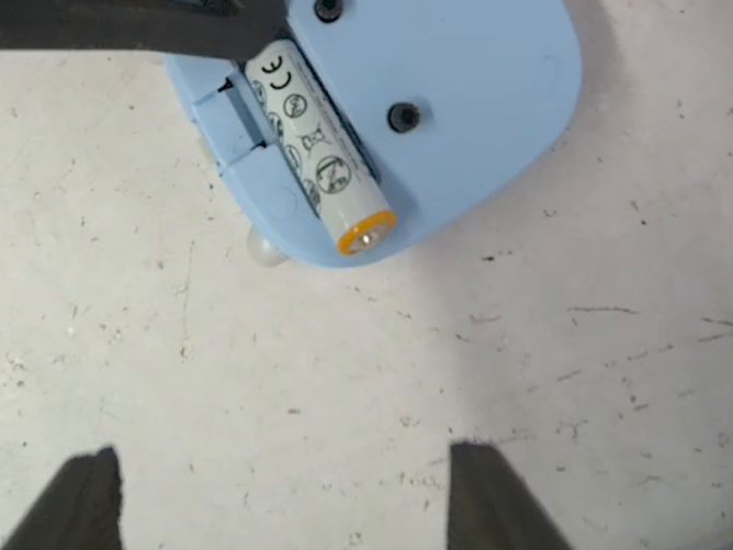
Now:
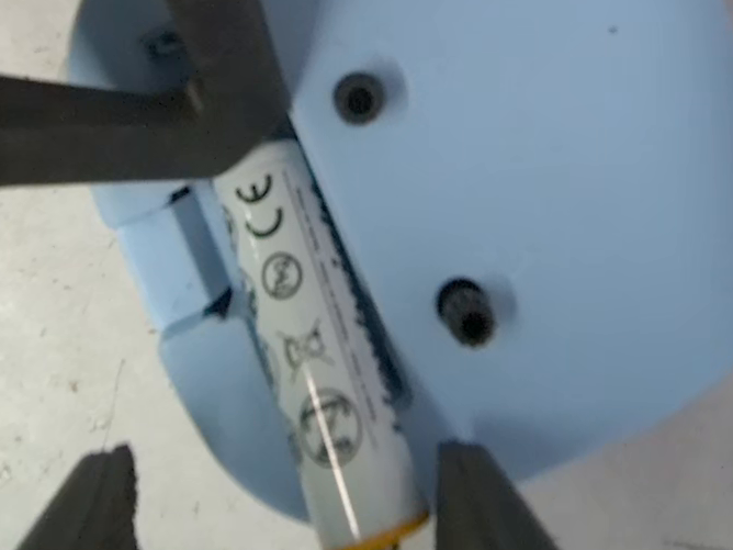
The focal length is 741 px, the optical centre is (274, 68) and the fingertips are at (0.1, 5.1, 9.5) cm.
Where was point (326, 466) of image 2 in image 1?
[333, 194]
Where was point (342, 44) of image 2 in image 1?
out of view
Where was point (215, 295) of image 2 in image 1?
[256, 141]
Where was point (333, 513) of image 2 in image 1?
[341, 219]
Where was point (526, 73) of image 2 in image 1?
out of view
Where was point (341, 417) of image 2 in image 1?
[339, 168]
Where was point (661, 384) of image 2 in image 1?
[522, 150]
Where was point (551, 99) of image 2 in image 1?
out of view
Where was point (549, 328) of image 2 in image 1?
[454, 127]
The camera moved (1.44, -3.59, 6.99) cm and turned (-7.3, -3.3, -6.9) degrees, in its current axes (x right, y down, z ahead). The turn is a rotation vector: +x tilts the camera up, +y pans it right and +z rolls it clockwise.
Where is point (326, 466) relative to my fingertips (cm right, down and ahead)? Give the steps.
Match in image 1: (333, 194)
Lens distortion: small
With the camera's turn undone = (333, 194) rotated by (7.3, 3.3, 6.9) degrees = (365, 108)
Disparity in y = 108 - 466 = -358 px
Pixels from centre = 108 - 68 = 40 px
Depth = (focal length × move down - pixels from centre × move ahead) / disparity = (741 × (-3.59) - 40 × 6.99) / (-358) = (-2660.19 - 279.6) / (-358) = -2939.79 / (-358) = 8.2 cm
Right of the camera ≈ 0.6 cm
Down from the camera ≈ 4.1 cm
From the fingertips = (right, down, depth) - fingertips = (0.6, 4.1, 8.2) - (0.1, 5.1, 9.5) = (0.5, -1.0, -1.3) cm
Between the fingers? maybe
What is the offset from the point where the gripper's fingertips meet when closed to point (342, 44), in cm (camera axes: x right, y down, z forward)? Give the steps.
Match in image 1: out of view, so can't triangulate
Depth ≈ 10.0 cm
Right of the camera = (x - centre x) × depth / focal length = (342 - 274) × 10.0 / 741 = 0.9 cm
Down from the camera = (y - centre y) × depth / focal length = (44 - 68) × 10.0 / 741 = -0.3 cm
From the fingertips = (right, down, depth) - fingertips = (0.9, -0.3, 10.0) - (0.1, 5.1, 9.5) = (0.8, -5.4, 0.5) cm
Between the fingers? no
